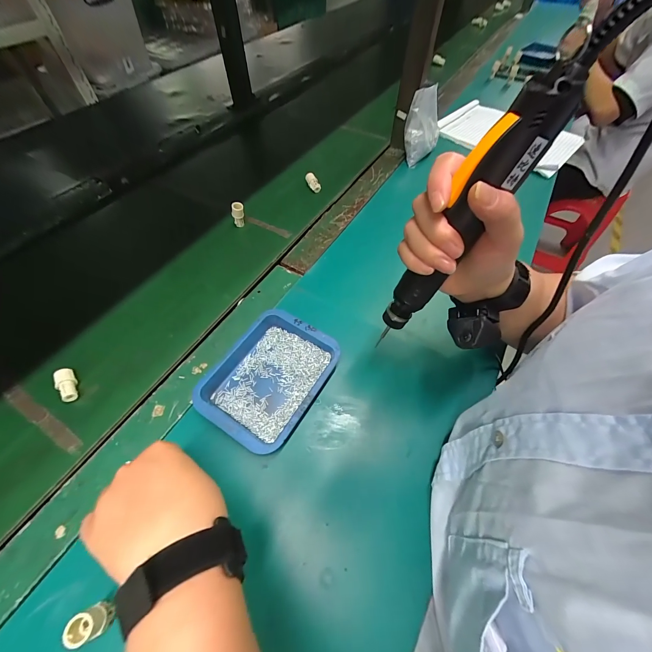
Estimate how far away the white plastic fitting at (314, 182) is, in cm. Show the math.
Endpoints: (307, 172), (318, 193)
Real span ≈ 4.7 cm
Apparent span = √((318 − 307)² + (193 − 172)²) = 24 px
Focal length ≈ 290 px
Distance from the camera = focal length × real span ÷ apparent span = 290 × 4.7 ÷ 24 = 56.8 cm
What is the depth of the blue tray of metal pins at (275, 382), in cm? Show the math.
Endpoints: (308, 324), (226, 433)
Real span ≈ 16.7 cm
Apparent span = √((308 − 226)² + (433 − 324)²) = 136 px
Distance from the camera = focal length × real span ÷ apparent span = 290 × 16.7 ÷ 136 = 35.6 cm
